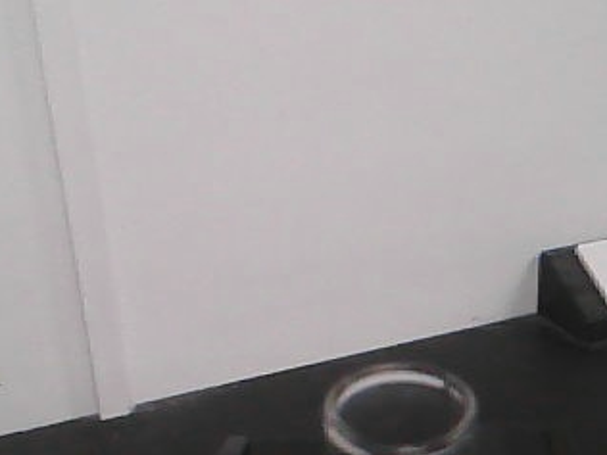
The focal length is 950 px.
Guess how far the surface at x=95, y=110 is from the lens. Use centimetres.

Around 76.7 cm

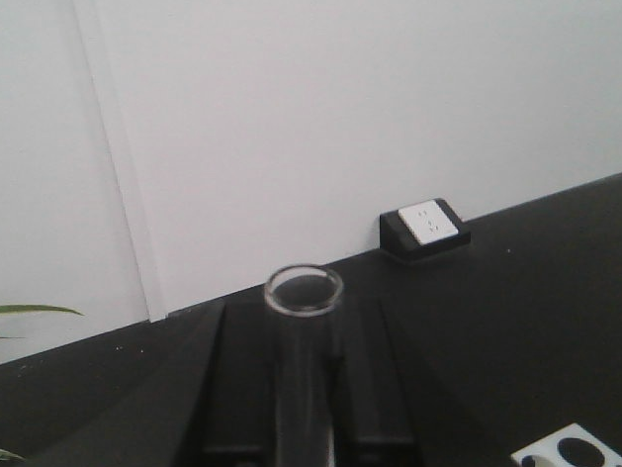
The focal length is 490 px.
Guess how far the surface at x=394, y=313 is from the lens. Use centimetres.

Around 75.7 cm

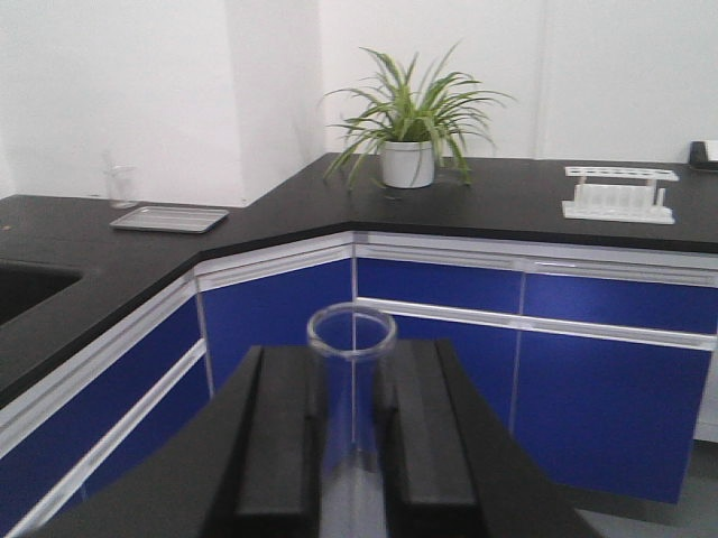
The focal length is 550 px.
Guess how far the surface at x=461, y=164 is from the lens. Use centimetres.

Around 159.9 cm

